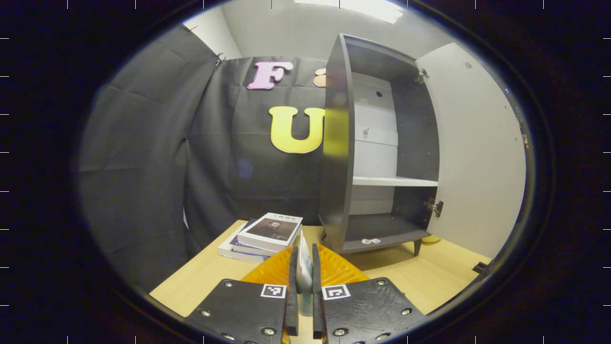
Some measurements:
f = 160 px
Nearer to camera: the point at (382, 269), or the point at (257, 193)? the point at (382, 269)
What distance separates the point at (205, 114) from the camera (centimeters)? ~74.6 cm
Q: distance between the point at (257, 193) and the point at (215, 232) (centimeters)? ~41.7 cm
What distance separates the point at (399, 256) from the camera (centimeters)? ~44.5 cm
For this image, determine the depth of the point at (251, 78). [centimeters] ~81.8 cm
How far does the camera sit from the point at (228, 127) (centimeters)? ~78.7 cm
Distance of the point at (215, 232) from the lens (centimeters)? ~76.6 cm
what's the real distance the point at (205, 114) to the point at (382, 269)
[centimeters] ~125.8 cm
